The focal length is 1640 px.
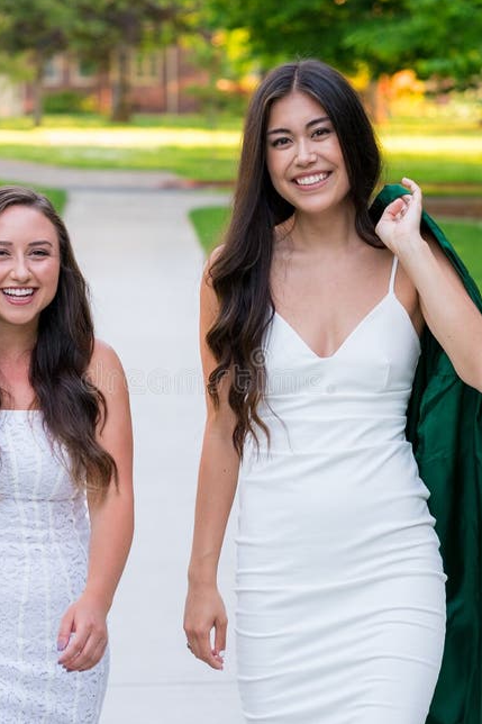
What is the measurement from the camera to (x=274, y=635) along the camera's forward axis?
3.32m

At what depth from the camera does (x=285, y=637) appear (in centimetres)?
331

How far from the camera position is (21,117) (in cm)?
7443

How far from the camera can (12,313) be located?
3396mm

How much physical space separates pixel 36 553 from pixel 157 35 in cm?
5712

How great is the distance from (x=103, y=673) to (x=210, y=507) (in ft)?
1.42

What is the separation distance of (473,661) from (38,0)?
2417 cm

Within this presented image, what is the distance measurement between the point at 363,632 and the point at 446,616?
0.97ft

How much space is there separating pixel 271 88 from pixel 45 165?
30.9 meters

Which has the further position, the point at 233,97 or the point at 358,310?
the point at 233,97

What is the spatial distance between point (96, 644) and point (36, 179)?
2678cm

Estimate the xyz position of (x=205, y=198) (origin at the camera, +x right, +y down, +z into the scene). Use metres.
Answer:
(-0.59, -2.68, 26.83)

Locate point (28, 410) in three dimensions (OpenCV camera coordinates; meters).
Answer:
(-0.44, 0.10, 3.39)

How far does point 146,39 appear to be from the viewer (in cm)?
5891

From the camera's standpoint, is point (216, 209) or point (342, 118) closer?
point (342, 118)

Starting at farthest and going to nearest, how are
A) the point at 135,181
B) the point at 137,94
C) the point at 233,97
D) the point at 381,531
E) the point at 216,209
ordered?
the point at 137,94
the point at 233,97
the point at 135,181
the point at 216,209
the point at 381,531

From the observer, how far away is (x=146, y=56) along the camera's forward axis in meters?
75.4

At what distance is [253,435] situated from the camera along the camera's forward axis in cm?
343

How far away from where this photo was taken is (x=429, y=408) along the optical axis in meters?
3.49

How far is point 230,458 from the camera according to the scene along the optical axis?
141 inches

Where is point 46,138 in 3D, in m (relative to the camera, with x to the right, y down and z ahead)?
(-5.65, -6.49, 47.55)

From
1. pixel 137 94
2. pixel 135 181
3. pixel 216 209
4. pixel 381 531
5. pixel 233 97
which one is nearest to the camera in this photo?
pixel 381 531

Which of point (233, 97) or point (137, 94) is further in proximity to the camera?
point (137, 94)
